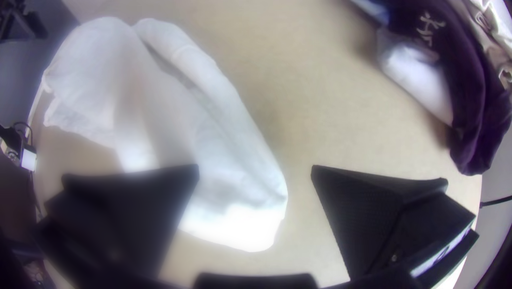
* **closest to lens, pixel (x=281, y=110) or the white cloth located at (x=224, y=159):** the white cloth located at (x=224, y=159)
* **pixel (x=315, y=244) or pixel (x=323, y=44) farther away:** pixel (x=323, y=44)
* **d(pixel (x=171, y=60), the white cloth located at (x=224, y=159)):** 9.9 centimetres
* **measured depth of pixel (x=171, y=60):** 14.0 centimetres
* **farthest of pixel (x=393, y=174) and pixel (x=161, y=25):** pixel (x=161, y=25)
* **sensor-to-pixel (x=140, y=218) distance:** 5.0 centimetres
